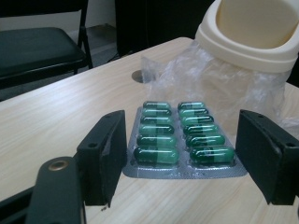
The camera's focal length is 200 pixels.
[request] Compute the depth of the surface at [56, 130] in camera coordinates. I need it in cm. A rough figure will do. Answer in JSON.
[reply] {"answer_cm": 30}
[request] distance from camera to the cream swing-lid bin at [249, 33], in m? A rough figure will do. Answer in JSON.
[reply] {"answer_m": 0.25}
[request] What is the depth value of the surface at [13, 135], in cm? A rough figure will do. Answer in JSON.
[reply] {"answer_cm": 29}
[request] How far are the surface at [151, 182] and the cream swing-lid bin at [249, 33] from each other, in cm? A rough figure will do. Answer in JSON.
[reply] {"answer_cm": 23}
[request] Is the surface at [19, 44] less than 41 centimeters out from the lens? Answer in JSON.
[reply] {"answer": false}
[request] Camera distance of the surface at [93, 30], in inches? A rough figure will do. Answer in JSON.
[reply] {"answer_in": 85}
